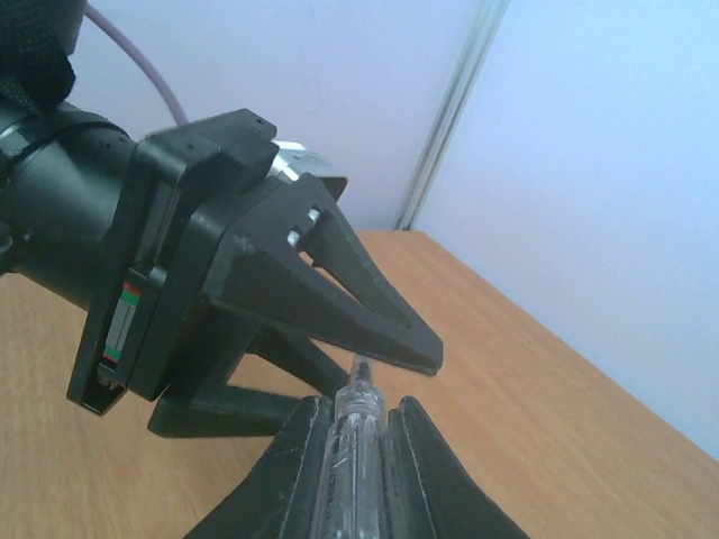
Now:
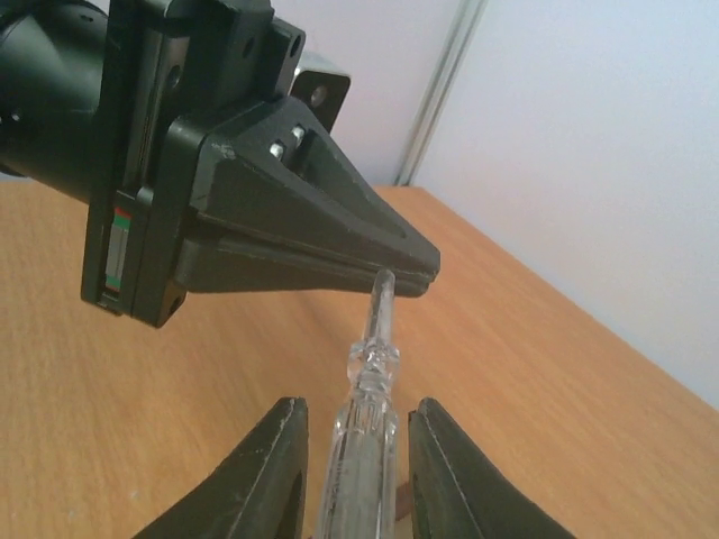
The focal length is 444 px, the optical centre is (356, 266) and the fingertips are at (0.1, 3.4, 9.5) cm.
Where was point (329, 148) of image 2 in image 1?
[342, 230]
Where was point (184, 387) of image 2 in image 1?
[183, 447]
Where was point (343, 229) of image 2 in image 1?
[353, 323]
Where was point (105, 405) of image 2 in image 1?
[101, 467]
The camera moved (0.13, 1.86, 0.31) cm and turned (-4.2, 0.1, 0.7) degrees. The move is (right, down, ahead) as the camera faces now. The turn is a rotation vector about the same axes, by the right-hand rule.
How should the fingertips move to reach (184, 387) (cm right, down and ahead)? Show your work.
Match in image 1: (183, 447)
Lens distortion: small
Corrected for the turn = (183, 447) rotated by (4.2, -0.1, -0.7) degrees = (189, 412)
Shift in y = 412 - 387 = 25 px
Pixels from centre = 412 - 266 = 146 px
Depth = (focal length * move down - pixels from centre * move ahead) / shift = (444 * 1.86 - 146 * 0.31) / 25 = (825.84 - 45.26) / 25 = 780.58 / 25 = 31.2 cm
Right of the camera = (x - centre x) * depth / focal length = (184 - 356) * 31.2 / 444 = -12.1 cm
Down from the camera = (y - centre y) * depth / focal length = (387 - 266) * 31.2 / 444 = 8.5 cm
From the fingertips = (right, down, depth) - fingertips = (-12.1, 8.5, 31.2) - (0.1, 3.4, 9.5) = (-12.2, 5.1, 21.7) cm
Between the fingers? no
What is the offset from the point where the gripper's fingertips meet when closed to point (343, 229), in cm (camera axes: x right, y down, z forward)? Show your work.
Match in image 1: (353, 323)
Lens distortion: small
Corrected for the turn = (353, 323) rotated by (4.2, -0.1, -0.7) degrees = (353, 290)
Shift in y = 290 - 229 = 61 px
Pixels from centre = 290 - 266 = 24 px
Depth = (focal length * move down - pixels from centre * move ahead) / shift = (444 * 1.86 - 24 * 0.31) / 61 = (825.84 - 7.44) / 61 = 818.4 / 61 = 13.4 cm
Right of the camera = (x - centre x) * depth / focal length = (343 - 356) * 13.4 / 444 = -0.4 cm
Down from the camera = (y - centre y) * depth / focal length = (229 - 266) * 13.4 / 444 = -1.1 cm
From the fingertips = (right, down, depth) - fingertips = (-0.4, -1.1, 13.4) - (0.1, 3.4, 9.5) = (-0.5, -4.5, 3.9) cm
Between the fingers? no
